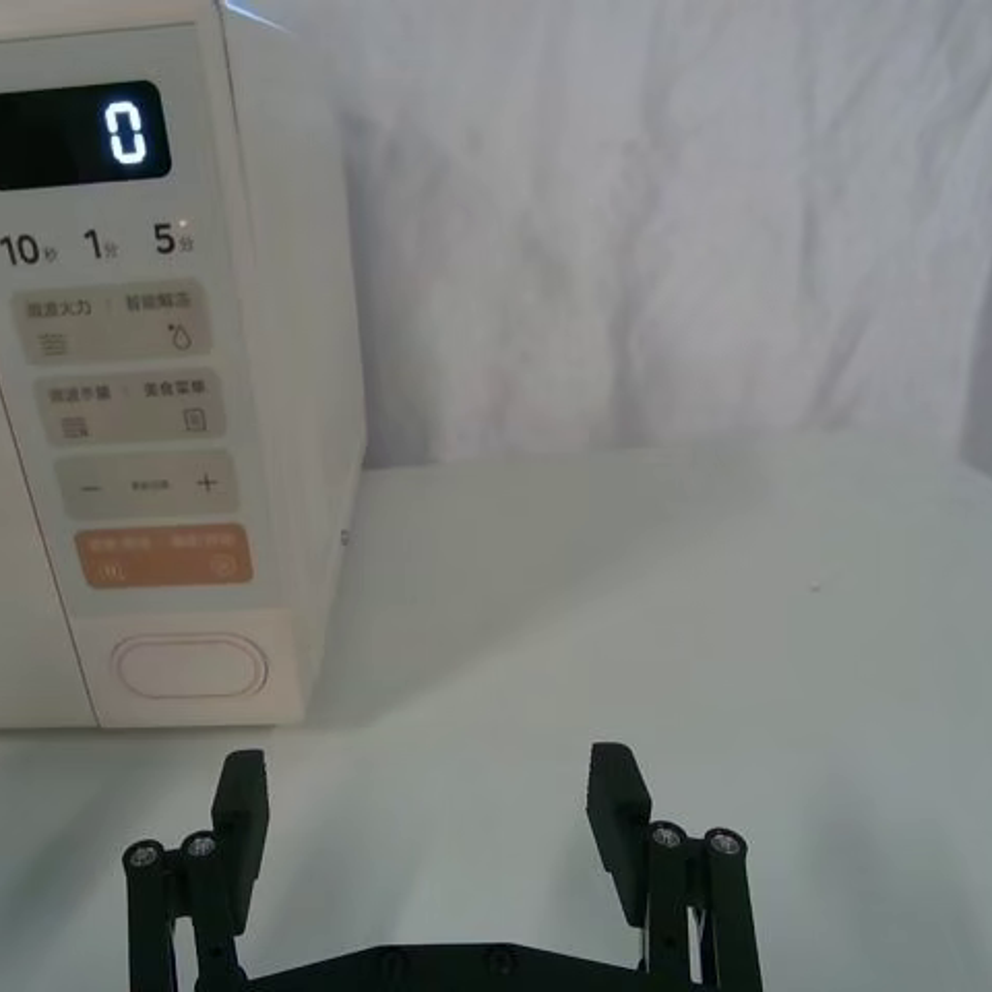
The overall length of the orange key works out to six centimetres.
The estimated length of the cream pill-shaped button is five centimetres.
